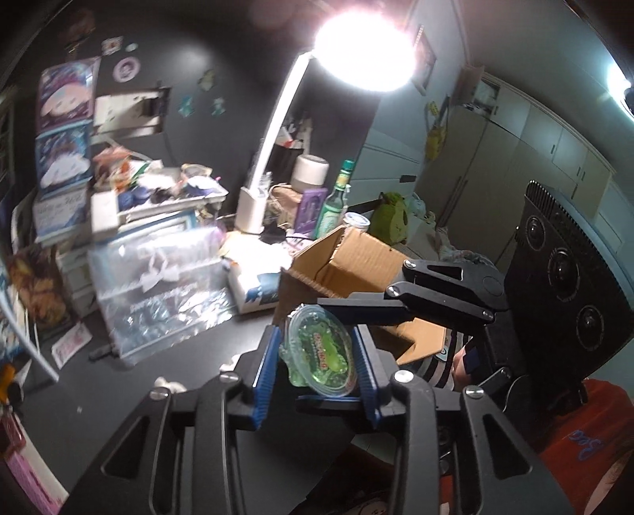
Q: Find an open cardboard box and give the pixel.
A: [357, 269]
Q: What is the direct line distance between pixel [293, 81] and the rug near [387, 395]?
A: No rug in view.
